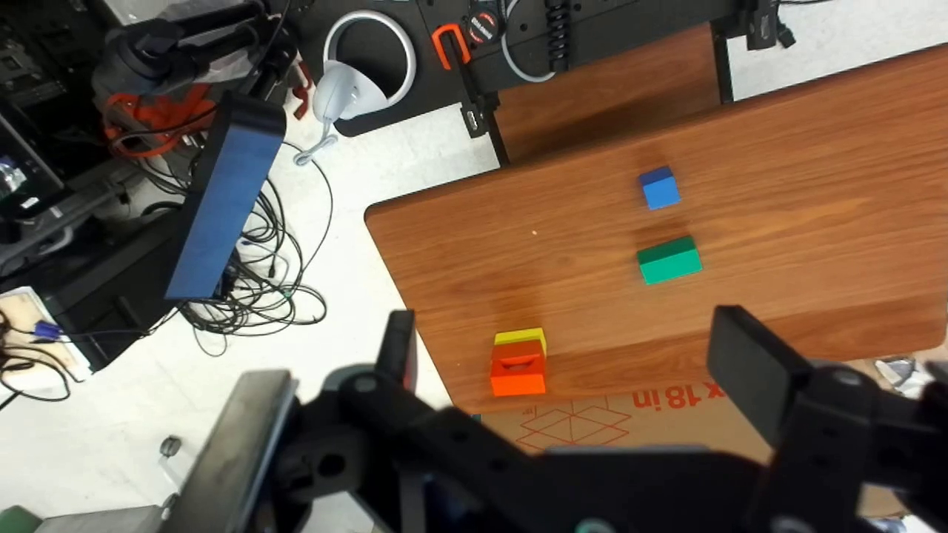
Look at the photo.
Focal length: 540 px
From the image, the width of the orange-red slab is estimated at 67 mm.
Of the green block and the orange-red slab, the camera is farther from the orange-red slab.
